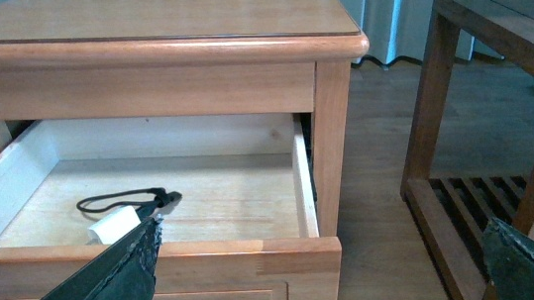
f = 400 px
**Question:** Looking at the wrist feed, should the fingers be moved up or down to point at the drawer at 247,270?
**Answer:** Down from the camera's view.

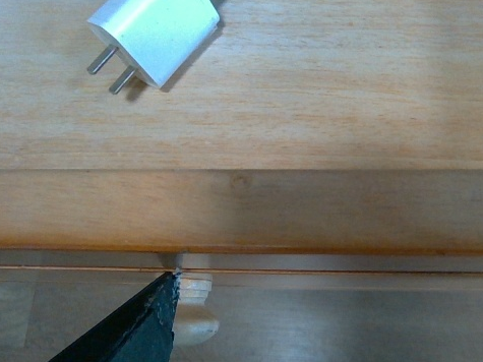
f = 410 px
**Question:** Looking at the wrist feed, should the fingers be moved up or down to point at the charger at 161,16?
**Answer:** Up from the camera's view.

